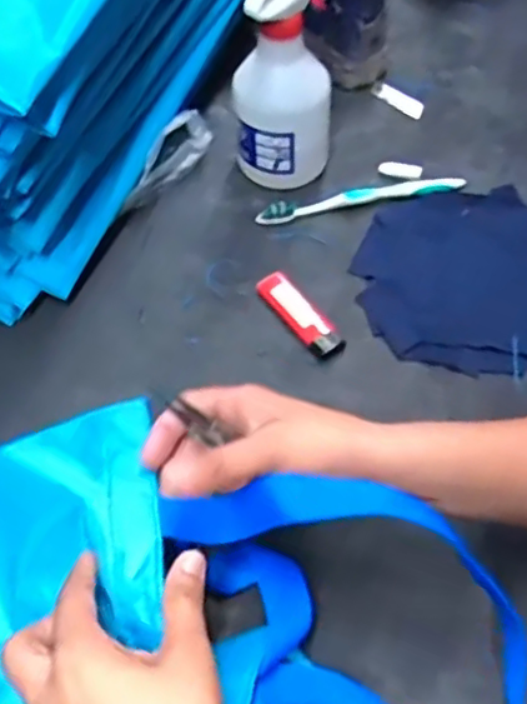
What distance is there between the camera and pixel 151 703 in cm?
30.9

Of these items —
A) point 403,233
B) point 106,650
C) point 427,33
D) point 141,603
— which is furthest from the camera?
point 427,33

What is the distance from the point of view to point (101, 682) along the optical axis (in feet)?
1.030

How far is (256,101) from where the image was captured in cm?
55.3

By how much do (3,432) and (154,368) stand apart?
109mm

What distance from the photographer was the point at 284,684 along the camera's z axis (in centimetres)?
39.6

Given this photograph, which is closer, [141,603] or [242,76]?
[141,603]

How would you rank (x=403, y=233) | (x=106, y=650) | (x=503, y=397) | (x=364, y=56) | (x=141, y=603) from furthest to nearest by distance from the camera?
(x=364, y=56)
(x=403, y=233)
(x=503, y=397)
(x=141, y=603)
(x=106, y=650)

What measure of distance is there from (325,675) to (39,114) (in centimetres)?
35.0

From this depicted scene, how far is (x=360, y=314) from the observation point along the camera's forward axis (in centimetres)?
54.8

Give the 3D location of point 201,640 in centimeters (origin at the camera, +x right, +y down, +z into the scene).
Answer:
(-2.6, 12.2, 33.8)

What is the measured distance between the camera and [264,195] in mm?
619

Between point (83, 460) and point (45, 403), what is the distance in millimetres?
96

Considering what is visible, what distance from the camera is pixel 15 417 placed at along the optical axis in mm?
528

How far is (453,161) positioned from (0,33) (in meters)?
0.394

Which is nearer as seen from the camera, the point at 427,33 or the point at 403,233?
the point at 403,233

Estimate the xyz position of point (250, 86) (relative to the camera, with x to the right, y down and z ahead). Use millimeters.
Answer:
(-10, -204, 548)

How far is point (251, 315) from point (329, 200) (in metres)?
0.124

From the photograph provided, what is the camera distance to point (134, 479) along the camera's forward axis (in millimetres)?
428

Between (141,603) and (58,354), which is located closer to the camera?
(141,603)

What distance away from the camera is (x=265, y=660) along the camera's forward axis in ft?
1.320

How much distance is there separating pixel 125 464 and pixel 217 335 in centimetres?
13.4

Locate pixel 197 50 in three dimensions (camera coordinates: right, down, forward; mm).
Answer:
(-60, -274, 646)
